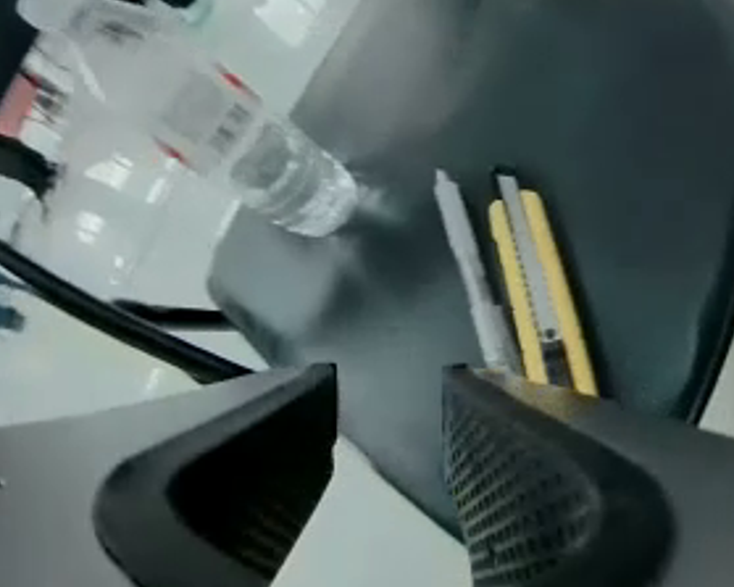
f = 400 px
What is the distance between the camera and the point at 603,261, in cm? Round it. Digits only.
18
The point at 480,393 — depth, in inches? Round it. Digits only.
4
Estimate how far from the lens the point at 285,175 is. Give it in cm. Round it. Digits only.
23
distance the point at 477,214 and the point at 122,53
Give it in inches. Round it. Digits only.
8
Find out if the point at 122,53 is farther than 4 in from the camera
Yes
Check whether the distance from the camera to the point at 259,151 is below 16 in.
Yes
